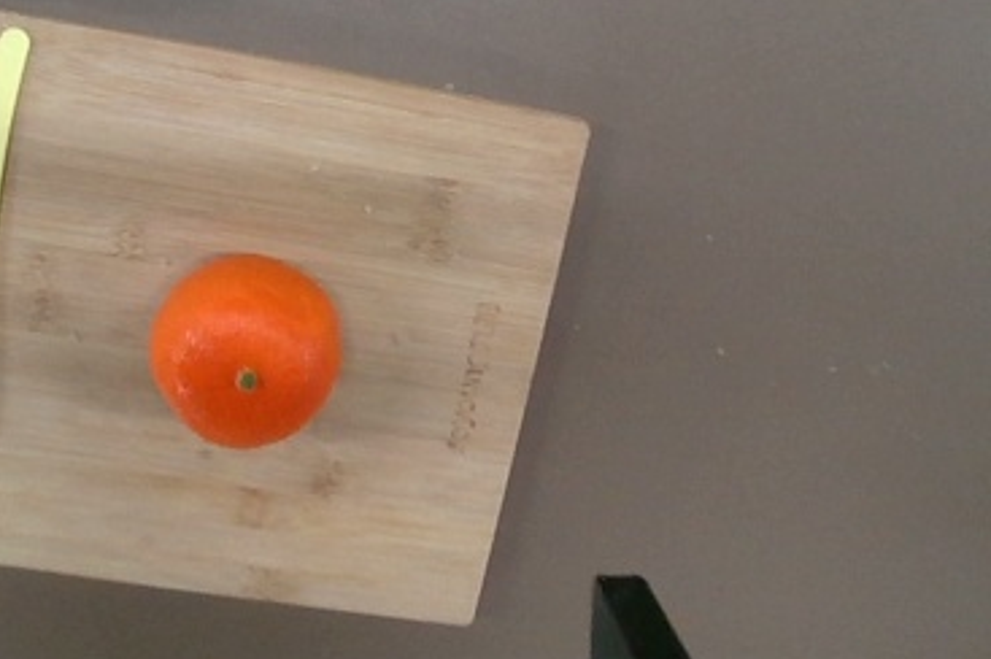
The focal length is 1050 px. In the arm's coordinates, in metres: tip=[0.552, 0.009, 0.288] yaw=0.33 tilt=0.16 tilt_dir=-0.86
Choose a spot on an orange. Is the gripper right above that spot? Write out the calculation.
Orange: at (244, 333)
Going straight down, the gripper lands at: (285, 197)
Error right in the picture ≈ -0.017 m
Error up in the picture ≈ -0.038 m
Picture right, in the arm's axes = (cos(yaw), sin(yaw)) = (cos(0.33), sin(0.33)) = (0.946, 0.324)
Picture up, in the arm's axes = (-sin(yaw), cos(yaw)) = (-0.324, 0.946)
Move = error right · picture right + error up · picture up = -0.017 · (0.946, 0.324) + (-0.038) · (-0.324, 0.946) = (-0.004, -0.041) m
Goal = tip + move = (0.552, 0.009) + (-0.004, -0.041) = (0.548, -0.032) m
Distance to move = √((-0.004)² + (-0.041)²) = 0.041 m
Lined up (within 0.02 m)? 0.041 ≥ 0.02, so no
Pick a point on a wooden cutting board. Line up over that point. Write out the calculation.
Wooden cutting board: at (160, 157)
Going straight down, the gripper lands at: (285, 197)
Error right in the picture ≈ -0.051 m
Error up in the picture ≈ 0.018 m
Picture right, in the arm's axes = (cos(yaw), sin(yaw)) = (cos(0.33), sin(0.33)) = (0.946, 0.324)
Picture up, in the arm's axes = (-sin(yaw), cos(yaw)) = (-0.324, 0.946)
Move = error right · picture right + error up · picture up = -0.051 · (0.946, 0.324) + 0.018 · (-0.324, 0.946) = (-0.054, 0.001) m
Goal = tip + move = (0.552, 0.009) + (-0.054, 0.001) = (0.498, 0.010) m
Distance to move = √((-0.054)² + 0.001²) = 0.054 m
Already lined up (within 0.02 m)? 0.054 ≥ 0.02, so no
